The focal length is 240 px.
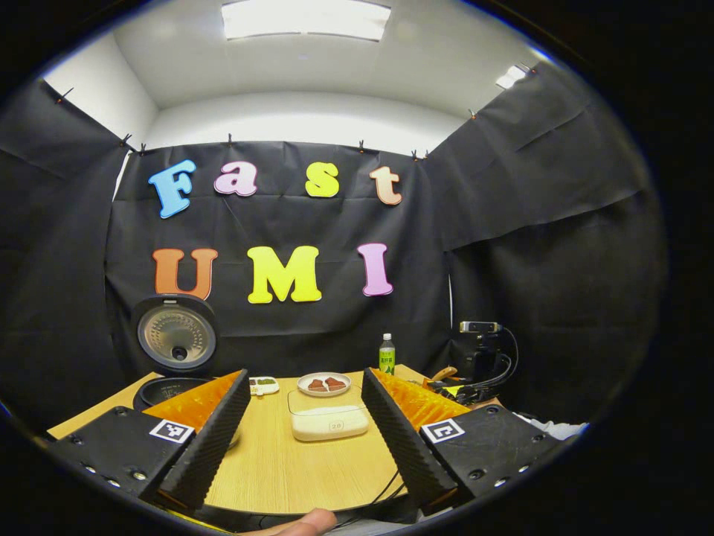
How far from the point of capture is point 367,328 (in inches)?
44.30

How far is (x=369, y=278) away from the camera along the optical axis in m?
1.168

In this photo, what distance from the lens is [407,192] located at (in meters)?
1.354

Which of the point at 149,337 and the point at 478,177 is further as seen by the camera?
the point at 478,177

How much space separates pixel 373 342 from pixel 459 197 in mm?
1043

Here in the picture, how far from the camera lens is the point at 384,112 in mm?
1605

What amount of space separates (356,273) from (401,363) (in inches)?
22.81

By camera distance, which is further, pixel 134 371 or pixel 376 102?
pixel 376 102

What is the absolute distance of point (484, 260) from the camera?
44.63 inches

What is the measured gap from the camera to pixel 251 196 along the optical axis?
1.041 metres

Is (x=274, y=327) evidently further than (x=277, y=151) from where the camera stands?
No

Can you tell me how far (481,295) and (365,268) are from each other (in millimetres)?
656

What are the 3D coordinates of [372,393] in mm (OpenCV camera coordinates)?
(14, 90, 132)

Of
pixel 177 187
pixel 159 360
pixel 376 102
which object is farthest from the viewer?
pixel 376 102

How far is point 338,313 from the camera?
108.8cm

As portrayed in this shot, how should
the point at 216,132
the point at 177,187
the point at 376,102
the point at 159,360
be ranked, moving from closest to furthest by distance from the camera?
the point at 159,360
the point at 177,187
the point at 216,132
the point at 376,102

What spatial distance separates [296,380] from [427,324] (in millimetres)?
727

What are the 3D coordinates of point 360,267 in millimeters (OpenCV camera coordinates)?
(18, -2, 1175)

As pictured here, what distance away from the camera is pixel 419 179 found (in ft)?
4.691

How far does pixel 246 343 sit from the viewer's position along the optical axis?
89.6cm

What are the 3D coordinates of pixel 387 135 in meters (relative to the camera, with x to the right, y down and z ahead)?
(0.278, -1.102, 1.504)

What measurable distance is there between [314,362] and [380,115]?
6.645ft

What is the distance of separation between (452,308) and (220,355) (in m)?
1.232
